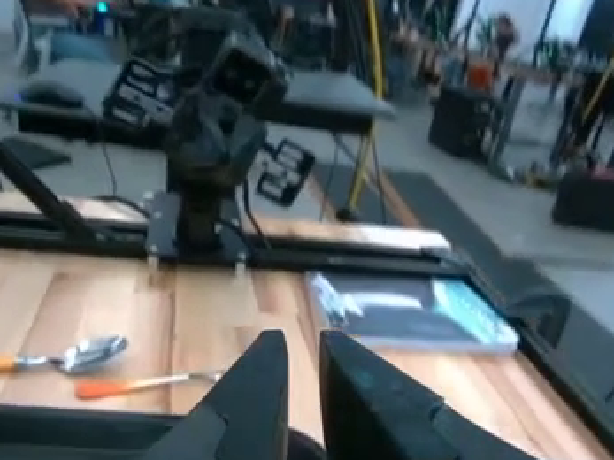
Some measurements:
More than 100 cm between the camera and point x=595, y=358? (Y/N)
Y.

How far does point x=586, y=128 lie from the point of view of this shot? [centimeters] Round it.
386 cm.

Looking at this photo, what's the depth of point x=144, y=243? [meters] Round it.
0.68 m.

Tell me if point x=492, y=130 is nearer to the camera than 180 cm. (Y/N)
N.

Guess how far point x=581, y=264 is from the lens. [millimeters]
2855 mm.

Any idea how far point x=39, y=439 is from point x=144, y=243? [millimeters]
317 mm.

